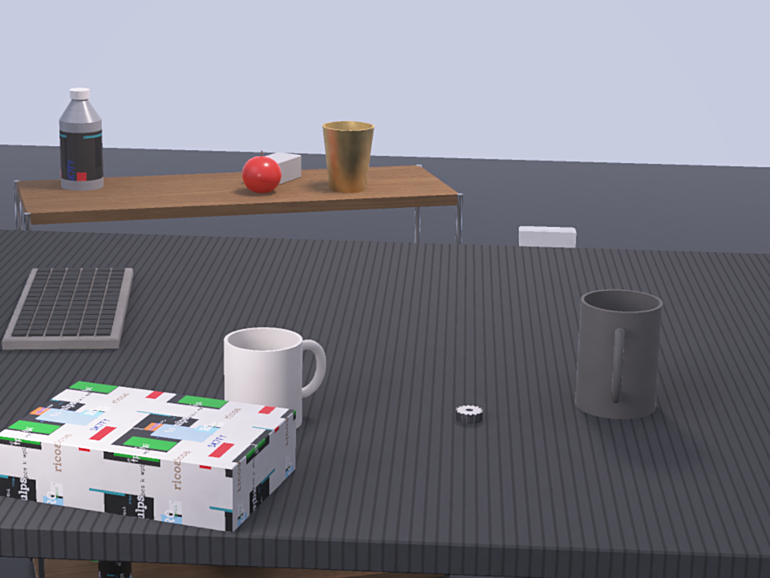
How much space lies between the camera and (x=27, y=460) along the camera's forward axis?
58.32 inches

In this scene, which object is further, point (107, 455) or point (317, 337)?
point (317, 337)

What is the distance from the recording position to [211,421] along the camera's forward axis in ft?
5.00

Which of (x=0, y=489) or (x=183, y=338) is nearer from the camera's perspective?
(x=0, y=489)

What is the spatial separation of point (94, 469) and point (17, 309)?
0.58m

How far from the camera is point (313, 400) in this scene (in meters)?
1.76

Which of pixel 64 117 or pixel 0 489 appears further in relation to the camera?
pixel 64 117

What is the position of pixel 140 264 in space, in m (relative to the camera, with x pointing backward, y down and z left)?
(-2.257, -0.033, 0.329)

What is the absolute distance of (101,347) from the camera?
1902mm

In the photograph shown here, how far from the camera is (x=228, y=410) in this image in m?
1.55

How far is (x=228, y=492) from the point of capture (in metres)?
1.43

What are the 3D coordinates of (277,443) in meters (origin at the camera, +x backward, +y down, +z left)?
(-1.522, 0.140, 0.097)

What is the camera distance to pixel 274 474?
1.52 metres

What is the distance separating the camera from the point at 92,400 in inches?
61.94

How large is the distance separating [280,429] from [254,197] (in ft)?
3.56

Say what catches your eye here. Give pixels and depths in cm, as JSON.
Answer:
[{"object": "gear", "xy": [469, 414], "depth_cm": 169.8}, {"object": "keyboard", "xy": [70, 310], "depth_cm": 199.2}]

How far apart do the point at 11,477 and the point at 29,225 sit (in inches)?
39.63

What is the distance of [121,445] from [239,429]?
10.9 cm
